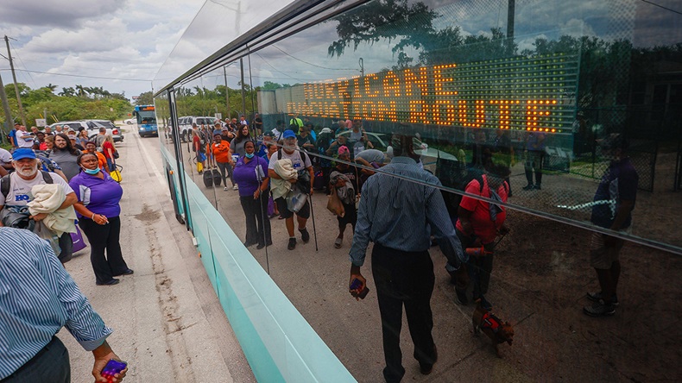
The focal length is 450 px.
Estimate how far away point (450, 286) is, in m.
1.405
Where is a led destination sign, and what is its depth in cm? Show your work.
Pixel: (452, 95)
Endpoints: (279, 97), (574, 92)
Size in the image = sqrt((574 - 279)^2 + (97 - 92)^2) = 295 px
Physical size: about 85.3 cm
Depth = focal length * physical size / size in the image = 450 * 85.3 / 295 = 130.1 cm
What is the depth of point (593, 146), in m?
1.066
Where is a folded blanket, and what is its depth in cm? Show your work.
Pixel: (51, 207)
Endpoints: (35, 185), (70, 232)
Size in the image = sqrt((70 - 35)^2 + (232 - 185)^2) = 59 px
Physical size: about 64.0 cm
Depth = focal length * physical size / size in the image = 450 * 64.0 / 59 = 488.1 cm
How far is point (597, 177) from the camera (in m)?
1.064
